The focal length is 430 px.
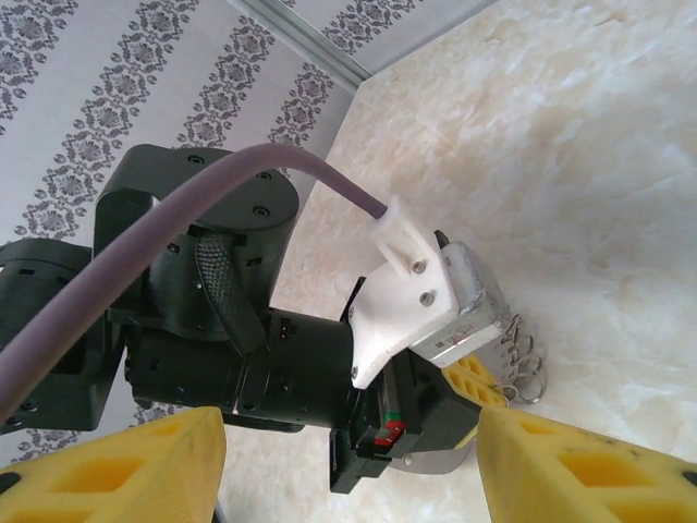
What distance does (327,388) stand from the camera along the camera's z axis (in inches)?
7.93

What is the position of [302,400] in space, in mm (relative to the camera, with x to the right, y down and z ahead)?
(-22, 63, 199)

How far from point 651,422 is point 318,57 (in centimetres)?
78.9

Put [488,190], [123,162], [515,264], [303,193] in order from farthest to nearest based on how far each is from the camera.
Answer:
1. [303,193]
2. [488,190]
3. [515,264]
4. [123,162]

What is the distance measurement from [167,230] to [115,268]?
0.013 meters

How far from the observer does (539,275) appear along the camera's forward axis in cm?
30.0

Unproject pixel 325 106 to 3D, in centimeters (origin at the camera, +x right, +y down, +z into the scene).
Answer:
(-4.6, -31.1, 83.4)

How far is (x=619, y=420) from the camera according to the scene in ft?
0.726

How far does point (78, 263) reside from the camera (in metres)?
0.201

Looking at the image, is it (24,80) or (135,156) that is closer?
(135,156)

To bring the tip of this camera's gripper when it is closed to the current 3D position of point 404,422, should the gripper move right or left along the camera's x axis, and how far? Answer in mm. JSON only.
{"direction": "right", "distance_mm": 24}

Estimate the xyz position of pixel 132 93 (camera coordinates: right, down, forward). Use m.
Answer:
(-0.345, -0.276, 0.677)

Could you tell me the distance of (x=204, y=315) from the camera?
0.167 m

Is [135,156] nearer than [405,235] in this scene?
Yes

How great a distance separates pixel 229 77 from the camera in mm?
746

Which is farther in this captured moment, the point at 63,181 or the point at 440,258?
the point at 63,181

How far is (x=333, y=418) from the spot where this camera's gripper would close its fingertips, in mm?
121

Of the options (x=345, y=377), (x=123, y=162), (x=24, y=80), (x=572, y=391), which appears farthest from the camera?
(x=24, y=80)

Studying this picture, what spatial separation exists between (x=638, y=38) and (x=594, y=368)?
0.250m

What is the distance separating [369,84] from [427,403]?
2.213ft

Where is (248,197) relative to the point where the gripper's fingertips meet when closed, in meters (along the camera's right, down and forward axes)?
(-0.037, -0.060, 0.065)

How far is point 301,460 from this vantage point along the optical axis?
0.444 m

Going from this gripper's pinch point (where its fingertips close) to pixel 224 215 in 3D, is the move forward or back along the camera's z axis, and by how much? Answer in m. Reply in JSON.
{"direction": "forward", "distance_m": 0.052}

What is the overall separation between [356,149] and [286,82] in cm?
23.2

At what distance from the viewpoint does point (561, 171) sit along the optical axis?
0.322 metres

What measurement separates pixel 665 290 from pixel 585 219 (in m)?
0.075

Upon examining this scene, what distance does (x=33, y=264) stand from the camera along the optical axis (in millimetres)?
192
